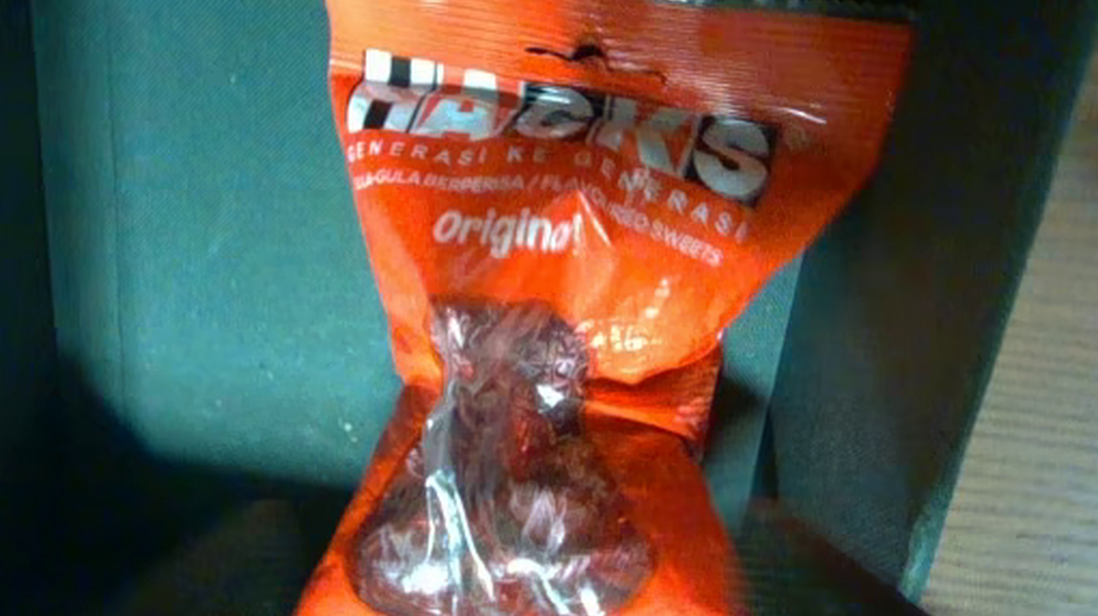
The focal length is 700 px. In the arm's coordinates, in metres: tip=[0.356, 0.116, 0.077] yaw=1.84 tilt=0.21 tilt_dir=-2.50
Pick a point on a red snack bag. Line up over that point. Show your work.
Red snack bag: at (614, 132)
Going straight down, the gripper lands at: (528, 422)
Gap right in the picture ≈ 0.015 m
Gap up in the picture ≈ 0.055 m
Picture right, in the arm's axes = (cos(yaw), sin(yaw)) = (cos(1.84), sin(1.84)) = (-0.266, 0.964)
Picture up, in the arm's axes = (-sin(yaw), cos(yaw)) = (-0.964, -0.266)
Move = gap right × picture right + gap up × picture up = 0.015 × (-0.266, 0.964) + 0.055 × (-0.964, -0.266) = (-0.057, 0.000) m
Goal = tip + move = (0.356, 0.116) + (-0.057, 0.000) = (0.299, 0.116) m
Distance to move = √((-0.057)² + 0.000²) = 0.057 m
Lined up before the move (within 0.02 m)? 0.057 ≥ 0.02, so no
